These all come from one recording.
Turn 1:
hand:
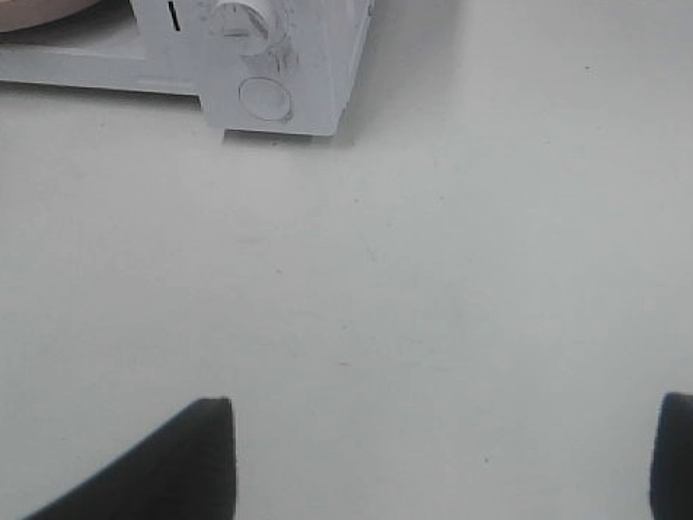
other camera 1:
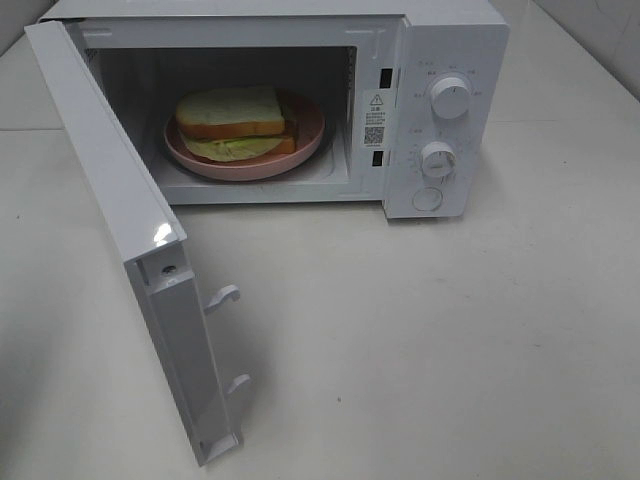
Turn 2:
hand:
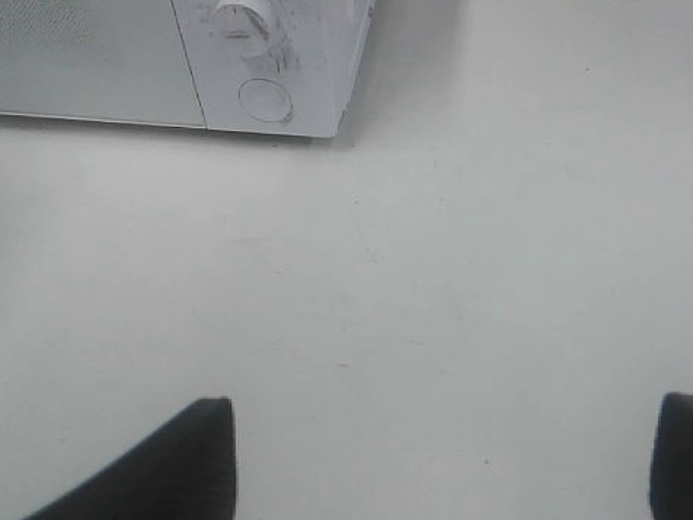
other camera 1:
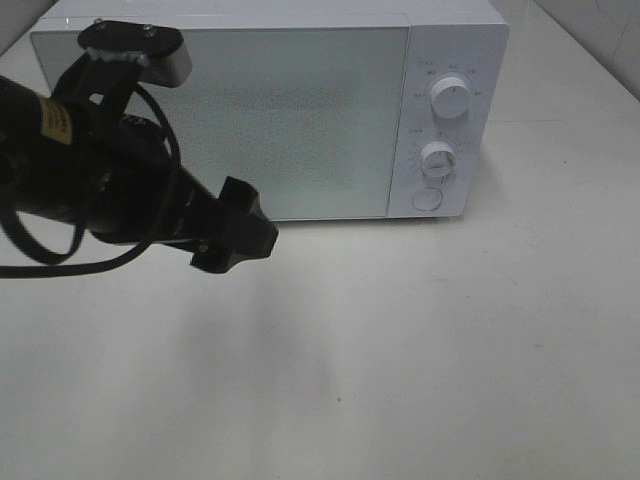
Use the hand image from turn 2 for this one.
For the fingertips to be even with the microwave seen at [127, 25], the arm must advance 388mm.
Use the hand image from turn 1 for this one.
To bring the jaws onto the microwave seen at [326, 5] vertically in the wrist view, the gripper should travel 58mm up.
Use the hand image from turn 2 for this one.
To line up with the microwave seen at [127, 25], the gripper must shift left.
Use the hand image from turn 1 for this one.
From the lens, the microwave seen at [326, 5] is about 452mm away.
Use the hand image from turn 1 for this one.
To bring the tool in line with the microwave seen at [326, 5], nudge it left.
